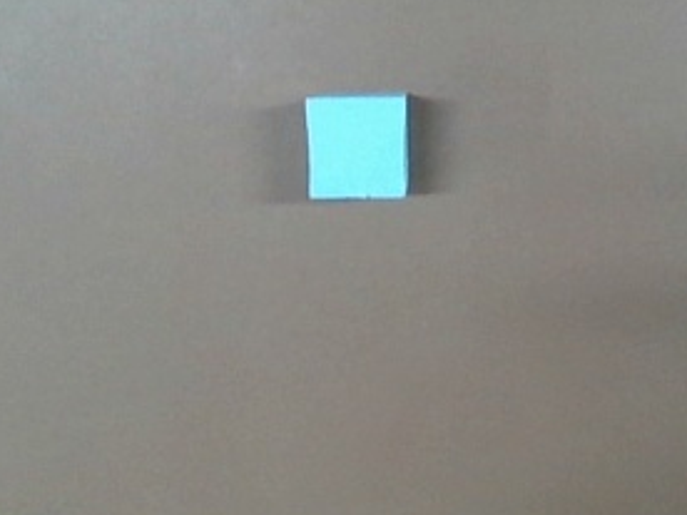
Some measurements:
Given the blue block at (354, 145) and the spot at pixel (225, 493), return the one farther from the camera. the spot at pixel (225, 493)
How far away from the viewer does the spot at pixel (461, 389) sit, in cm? 66cm
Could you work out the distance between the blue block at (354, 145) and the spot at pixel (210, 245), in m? 0.14m
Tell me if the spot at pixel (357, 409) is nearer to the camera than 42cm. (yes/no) no
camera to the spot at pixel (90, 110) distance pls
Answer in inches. 25in
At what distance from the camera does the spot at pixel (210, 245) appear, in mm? 658mm
